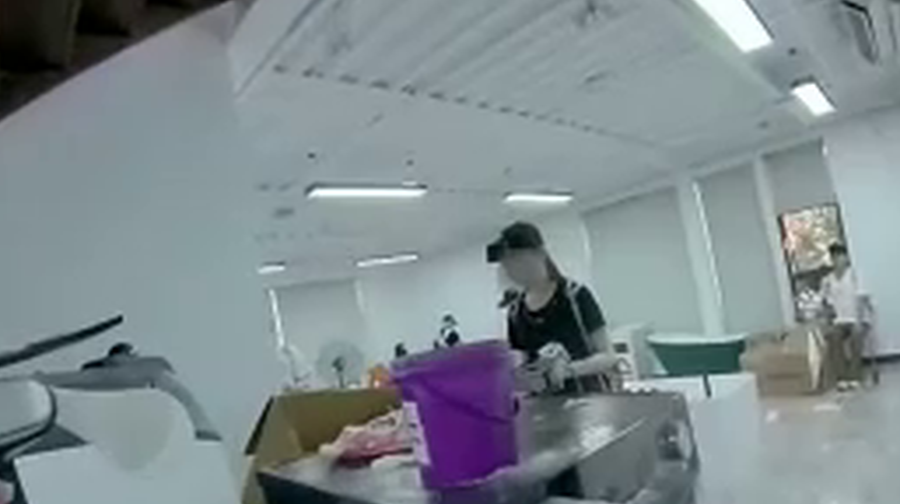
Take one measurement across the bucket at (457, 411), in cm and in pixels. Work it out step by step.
Physical size ≈ 12.2 cm
Opposite edges: (418, 428), (512, 400)
Size in the image = sqrt((512 - 418)^2 + (428 - 400)^2) = 98 px
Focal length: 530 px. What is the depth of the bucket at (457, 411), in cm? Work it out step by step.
Depth = focal length * physical size / size in the image = 530 * 12.2 / 98 = 66.0 cm
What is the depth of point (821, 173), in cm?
420.9
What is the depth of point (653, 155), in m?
4.701
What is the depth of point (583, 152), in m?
4.814
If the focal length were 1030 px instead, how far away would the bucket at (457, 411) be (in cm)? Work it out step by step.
Depth = focal length * physical size / size in the image = 1030 * 12.2 / 98 = 128.2 cm
